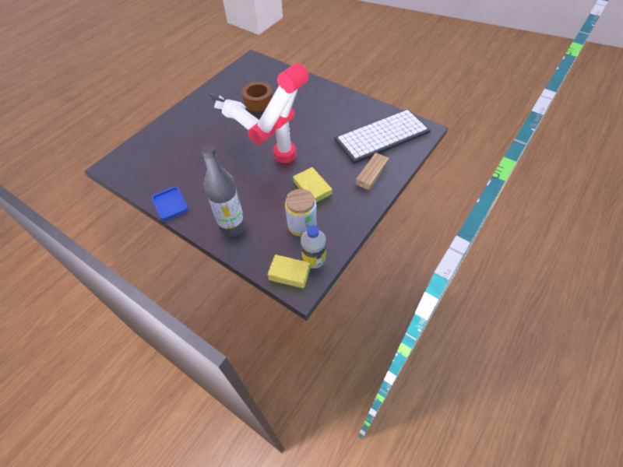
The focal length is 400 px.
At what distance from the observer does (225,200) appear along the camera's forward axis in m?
1.011

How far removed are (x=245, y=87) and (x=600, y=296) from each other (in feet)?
6.466

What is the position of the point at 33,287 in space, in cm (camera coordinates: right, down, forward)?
(-147.3, 28.6, 211.8)

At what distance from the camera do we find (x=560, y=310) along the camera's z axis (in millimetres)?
1971

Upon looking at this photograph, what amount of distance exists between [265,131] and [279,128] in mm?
56

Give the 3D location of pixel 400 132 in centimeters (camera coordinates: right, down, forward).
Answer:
(29.9, -33.8, 134.2)

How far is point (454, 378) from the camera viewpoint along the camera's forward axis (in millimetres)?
1800

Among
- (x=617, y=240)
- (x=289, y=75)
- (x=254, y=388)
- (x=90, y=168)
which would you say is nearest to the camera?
(x=289, y=75)

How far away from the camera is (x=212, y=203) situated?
3.359 feet

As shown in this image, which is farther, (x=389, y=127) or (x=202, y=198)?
(x=389, y=127)

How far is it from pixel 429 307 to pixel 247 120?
84.1cm

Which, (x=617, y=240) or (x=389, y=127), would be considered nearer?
(x=389, y=127)

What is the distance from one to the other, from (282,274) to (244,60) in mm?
1037

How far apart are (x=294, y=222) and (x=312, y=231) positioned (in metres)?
0.110

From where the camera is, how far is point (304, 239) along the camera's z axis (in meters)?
1.000

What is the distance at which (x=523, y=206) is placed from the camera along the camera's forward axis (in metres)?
2.343

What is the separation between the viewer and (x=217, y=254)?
1105 millimetres

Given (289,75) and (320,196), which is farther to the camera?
(320,196)

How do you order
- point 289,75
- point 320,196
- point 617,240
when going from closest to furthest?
point 289,75 → point 320,196 → point 617,240

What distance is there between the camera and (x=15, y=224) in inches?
92.92

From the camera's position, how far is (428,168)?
253.3 centimetres

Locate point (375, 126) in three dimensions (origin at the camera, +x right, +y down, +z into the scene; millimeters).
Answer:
(219, -365, 1366)

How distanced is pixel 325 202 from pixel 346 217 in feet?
0.277
